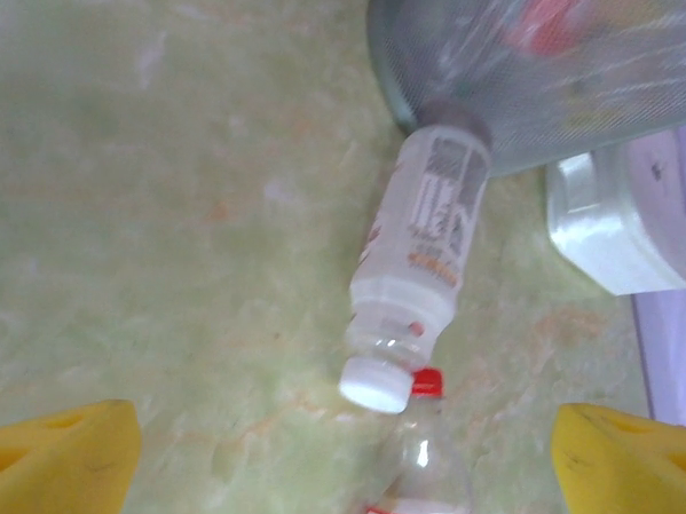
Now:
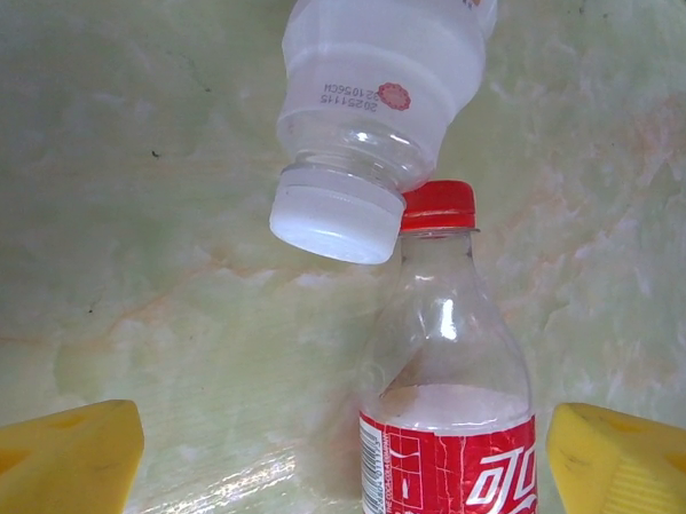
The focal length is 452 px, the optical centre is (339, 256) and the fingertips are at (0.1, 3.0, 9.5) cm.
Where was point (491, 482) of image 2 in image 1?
out of view
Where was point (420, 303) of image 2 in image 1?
[407, 440]
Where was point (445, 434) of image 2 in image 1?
out of view
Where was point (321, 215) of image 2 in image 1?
[374, 384]
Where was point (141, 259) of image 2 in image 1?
[261, 396]
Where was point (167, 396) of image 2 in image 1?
[263, 485]
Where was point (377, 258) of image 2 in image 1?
[396, 410]
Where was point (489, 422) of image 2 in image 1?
out of view
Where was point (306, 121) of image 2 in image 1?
[369, 334]
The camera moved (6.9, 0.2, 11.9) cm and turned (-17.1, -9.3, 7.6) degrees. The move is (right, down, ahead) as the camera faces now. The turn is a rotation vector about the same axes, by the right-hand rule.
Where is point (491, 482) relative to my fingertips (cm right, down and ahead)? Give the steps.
In image 1: out of view, so can't triangulate
Depth by eye ≈ 13.7 cm
Right of the camera = (x − centre x) × depth ÷ focal length = (491 − 339) × 13.7 ÷ 452 = 4.6 cm
Down from the camera = (y − centre y) × depth ÷ focal length = (482 − 256) × 13.7 ÷ 452 = 6.8 cm
Offset = (right, down, depth) − fingertips = (4.6, 6.8, 13.7) − (0.1, 3.0, 9.5) = (4.5, 3.8, 4.2) cm
Between the fingers? no
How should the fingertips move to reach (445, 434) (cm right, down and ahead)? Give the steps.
In image 1: out of view, so can't triangulate
Depth by eye ≈ 13.8 cm
Right of the camera = (x − centre x) × depth ÷ focal length = (445 − 339) × 13.8 ÷ 452 = 3.2 cm
Down from the camera = (y − centre y) × depth ÷ focal length = (434 − 256) × 13.8 ÷ 452 = 5.4 cm
Offset = (right, down, depth) − fingertips = (3.2, 5.4, 13.8) − (0.1, 3.0, 9.5) = (3.1, 2.4, 4.3) cm
Between the fingers? no
